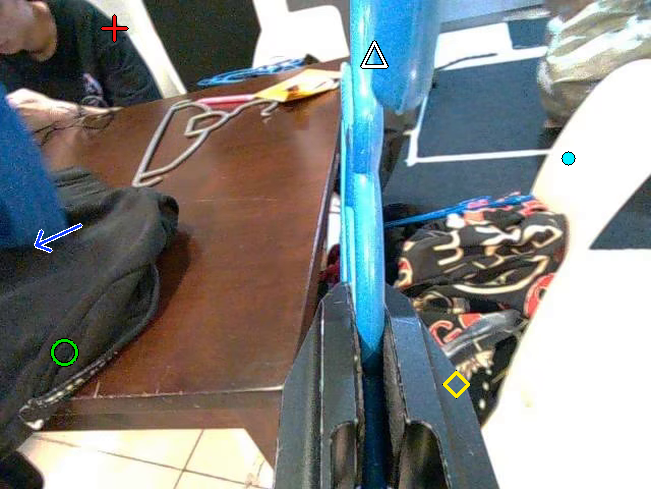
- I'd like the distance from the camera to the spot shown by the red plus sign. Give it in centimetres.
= 106.1
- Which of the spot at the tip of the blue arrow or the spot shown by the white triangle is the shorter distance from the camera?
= spot shown by the white triangle
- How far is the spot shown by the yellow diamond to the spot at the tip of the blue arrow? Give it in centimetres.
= 36.1
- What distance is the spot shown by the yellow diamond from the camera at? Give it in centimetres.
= 7.4
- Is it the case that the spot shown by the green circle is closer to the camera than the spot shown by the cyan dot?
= yes
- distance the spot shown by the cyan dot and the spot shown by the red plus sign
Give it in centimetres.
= 110.1
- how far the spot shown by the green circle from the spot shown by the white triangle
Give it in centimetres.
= 27.8
